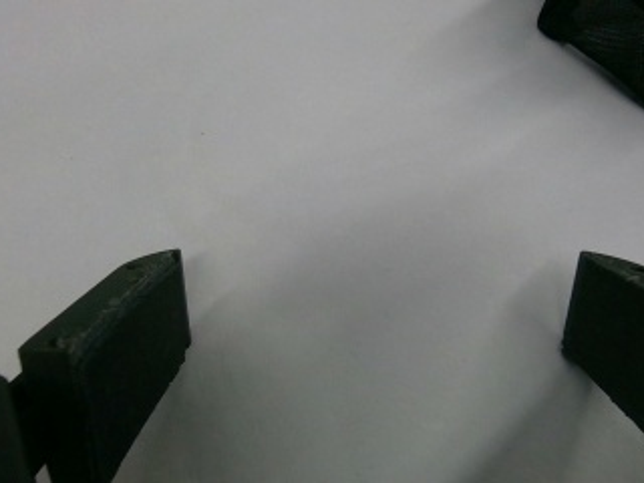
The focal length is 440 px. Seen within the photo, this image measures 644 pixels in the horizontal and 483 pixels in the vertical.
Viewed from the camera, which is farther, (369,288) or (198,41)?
(198,41)

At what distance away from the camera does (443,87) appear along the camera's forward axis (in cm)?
13.5

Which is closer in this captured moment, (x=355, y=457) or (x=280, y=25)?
(x=355, y=457)

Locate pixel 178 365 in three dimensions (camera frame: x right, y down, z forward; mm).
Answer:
(-29, 25, 89)

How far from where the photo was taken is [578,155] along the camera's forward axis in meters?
0.121

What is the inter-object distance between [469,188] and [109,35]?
5.18 inches

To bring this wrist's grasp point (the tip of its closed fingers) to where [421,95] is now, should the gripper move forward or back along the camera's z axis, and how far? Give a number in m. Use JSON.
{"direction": "forward", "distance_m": 0.021}

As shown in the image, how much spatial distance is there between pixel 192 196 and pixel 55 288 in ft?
0.131

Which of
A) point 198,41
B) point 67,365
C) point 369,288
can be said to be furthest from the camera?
point 198,41

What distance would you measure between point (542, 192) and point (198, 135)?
99 millimetres

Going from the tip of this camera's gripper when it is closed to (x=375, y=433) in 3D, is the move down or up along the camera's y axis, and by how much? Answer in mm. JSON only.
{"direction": "down", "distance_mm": 33}

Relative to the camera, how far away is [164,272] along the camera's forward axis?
7.9 cm

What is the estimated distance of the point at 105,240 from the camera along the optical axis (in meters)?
0.114

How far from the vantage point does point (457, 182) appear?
0.118 metres

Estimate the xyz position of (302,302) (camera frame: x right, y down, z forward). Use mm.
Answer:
(-4, 15, 104)

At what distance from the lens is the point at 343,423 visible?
0.091 meters

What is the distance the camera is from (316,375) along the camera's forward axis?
0.096 m

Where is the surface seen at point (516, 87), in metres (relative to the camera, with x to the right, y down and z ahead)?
(0.061, -0.048, 0.134)

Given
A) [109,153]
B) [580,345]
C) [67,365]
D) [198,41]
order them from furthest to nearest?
[198,41]
[109,153]
[580,345]
[67,365]

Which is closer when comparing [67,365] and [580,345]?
[67,365]

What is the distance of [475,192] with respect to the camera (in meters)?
0.116

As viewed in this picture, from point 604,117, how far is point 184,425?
0.141 meters

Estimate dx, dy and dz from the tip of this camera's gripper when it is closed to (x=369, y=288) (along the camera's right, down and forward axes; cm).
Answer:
(-0.3, 0.5, -0.7)

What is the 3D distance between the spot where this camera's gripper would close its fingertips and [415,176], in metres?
0.028

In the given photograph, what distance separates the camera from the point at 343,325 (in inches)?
3.97

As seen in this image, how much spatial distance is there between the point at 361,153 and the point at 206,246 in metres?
0.050

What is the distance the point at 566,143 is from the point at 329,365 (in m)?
0.092
